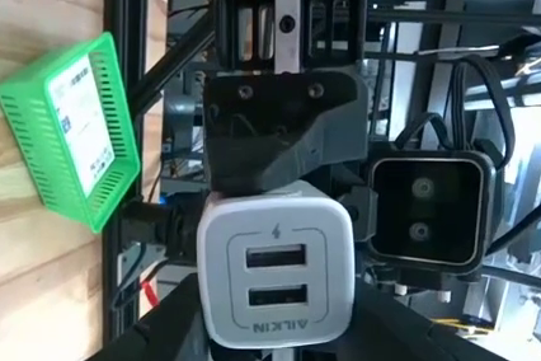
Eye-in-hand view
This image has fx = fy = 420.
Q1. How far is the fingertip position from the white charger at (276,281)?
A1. The white charger at (276,281) sits 25 mm from the gripper's fingertips.

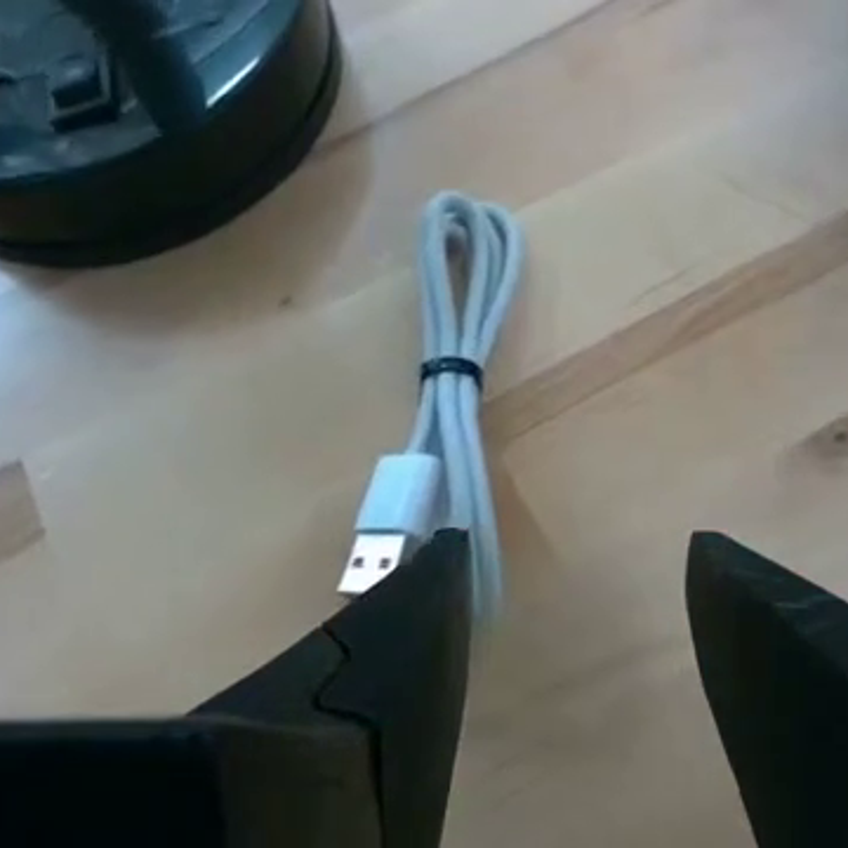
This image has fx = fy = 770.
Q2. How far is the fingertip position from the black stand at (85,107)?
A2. The black stand at (85,107) sits 162 mm from the gripper's fingertips.

